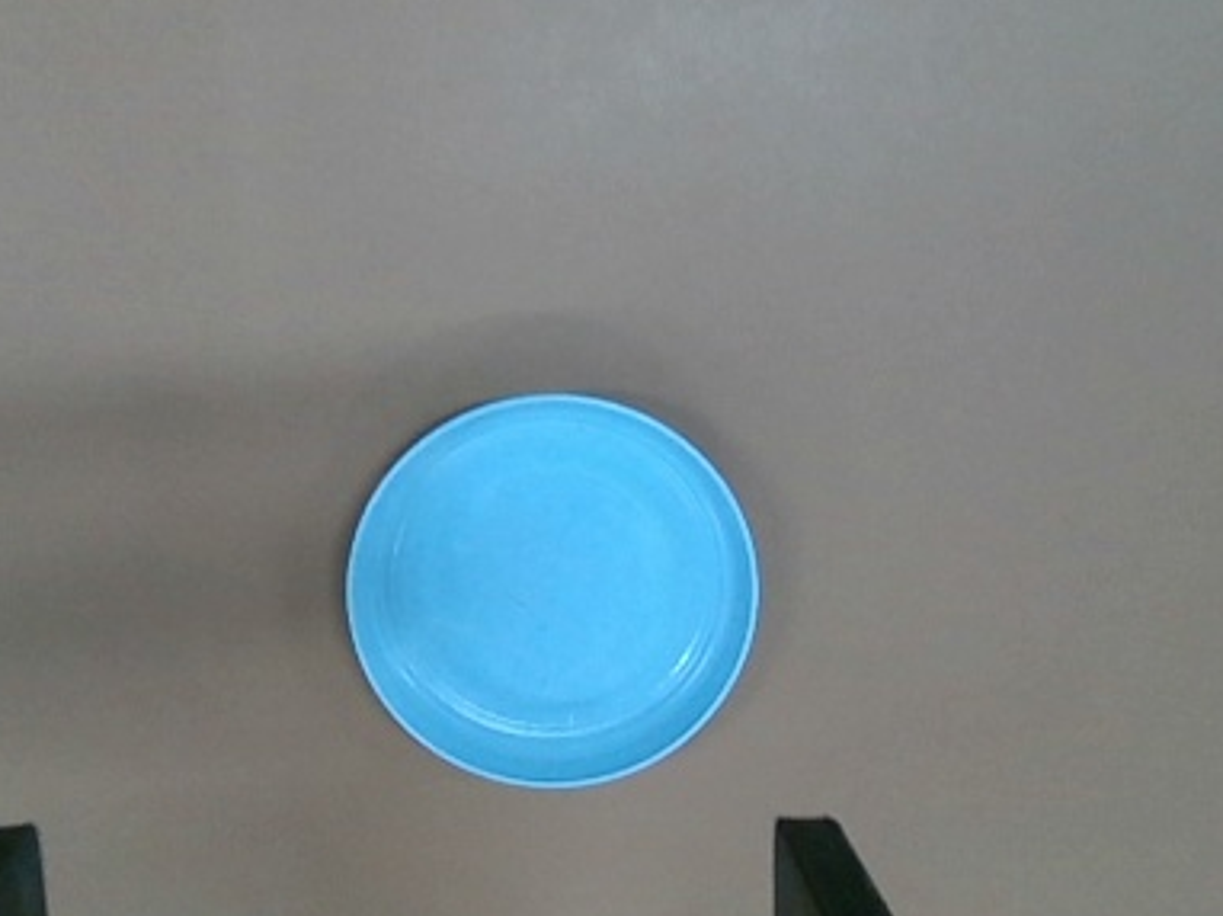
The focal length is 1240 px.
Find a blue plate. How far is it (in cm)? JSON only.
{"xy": [552, 565], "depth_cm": 61.5}
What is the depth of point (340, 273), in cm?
59.7
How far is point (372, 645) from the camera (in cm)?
60.8
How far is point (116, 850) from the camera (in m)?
0.651
